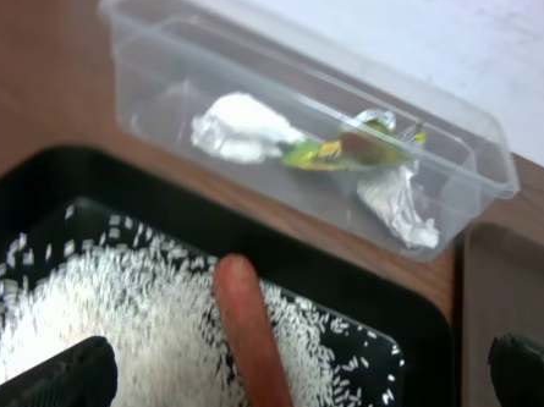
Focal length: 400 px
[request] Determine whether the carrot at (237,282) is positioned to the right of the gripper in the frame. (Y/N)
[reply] N
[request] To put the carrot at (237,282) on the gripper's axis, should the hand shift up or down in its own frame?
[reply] down
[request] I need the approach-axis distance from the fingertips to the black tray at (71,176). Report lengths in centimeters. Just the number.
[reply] 16.9
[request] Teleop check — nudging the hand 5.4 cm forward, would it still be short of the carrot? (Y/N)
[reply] Y
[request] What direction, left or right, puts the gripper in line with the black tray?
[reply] left
